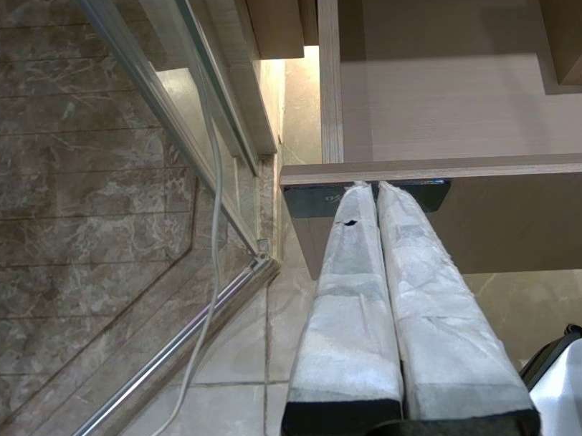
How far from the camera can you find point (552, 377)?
1.295 ft

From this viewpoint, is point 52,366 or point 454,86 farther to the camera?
point 52,366

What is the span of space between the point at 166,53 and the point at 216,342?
0.409m

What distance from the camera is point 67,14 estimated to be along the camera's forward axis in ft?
2.635

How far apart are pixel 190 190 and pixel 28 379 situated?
0.321 m

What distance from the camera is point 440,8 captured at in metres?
0.519

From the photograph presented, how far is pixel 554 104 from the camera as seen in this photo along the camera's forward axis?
0.472 meters

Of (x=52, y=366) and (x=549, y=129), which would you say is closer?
(x=549, y=129)

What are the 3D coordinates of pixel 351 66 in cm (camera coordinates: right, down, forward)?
(6.7, -16.7, 50.4)

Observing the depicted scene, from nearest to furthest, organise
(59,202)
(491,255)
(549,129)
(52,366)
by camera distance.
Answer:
(491,255) → (549,129) → (52,366) → (59,202)

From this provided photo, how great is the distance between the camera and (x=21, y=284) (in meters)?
0.658

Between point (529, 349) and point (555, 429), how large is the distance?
0.255 m

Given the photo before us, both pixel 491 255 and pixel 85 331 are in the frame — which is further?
pixel 85 331

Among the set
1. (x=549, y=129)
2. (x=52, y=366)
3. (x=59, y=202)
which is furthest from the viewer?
(x=59, y=202)

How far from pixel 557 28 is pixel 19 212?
0.746m

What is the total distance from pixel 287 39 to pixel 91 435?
1.740ft

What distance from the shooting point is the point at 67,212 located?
69.6 cm

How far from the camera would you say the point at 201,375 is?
0.611m

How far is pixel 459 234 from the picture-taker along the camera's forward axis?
0.305 meters

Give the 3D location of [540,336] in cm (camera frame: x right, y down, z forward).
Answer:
(35.6, 17.0, 61.8)

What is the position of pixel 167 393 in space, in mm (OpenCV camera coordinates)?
(-159, 228, 603)

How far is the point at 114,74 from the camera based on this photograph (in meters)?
0.771

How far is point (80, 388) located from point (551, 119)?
648 millimetres
